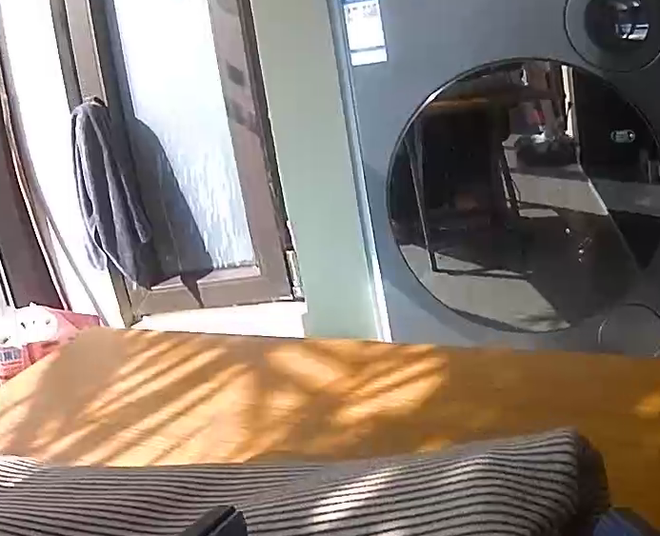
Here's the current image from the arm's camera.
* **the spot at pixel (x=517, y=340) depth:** 135.2 cm
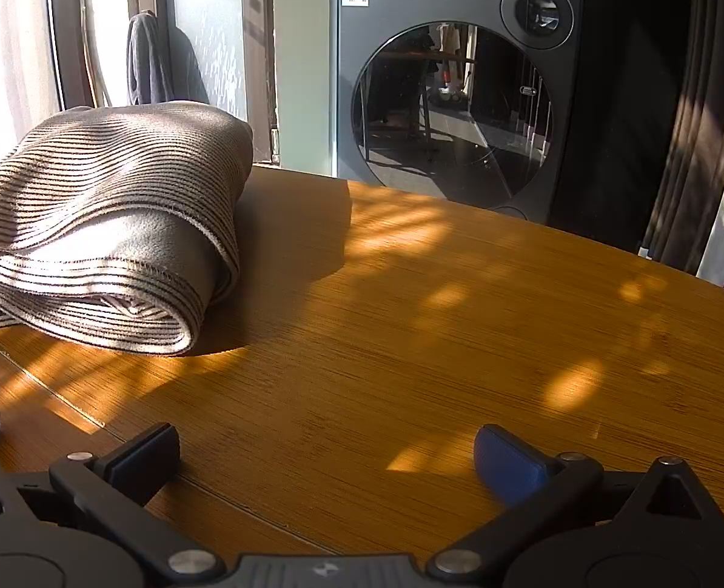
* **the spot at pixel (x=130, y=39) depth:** 99.8 cm
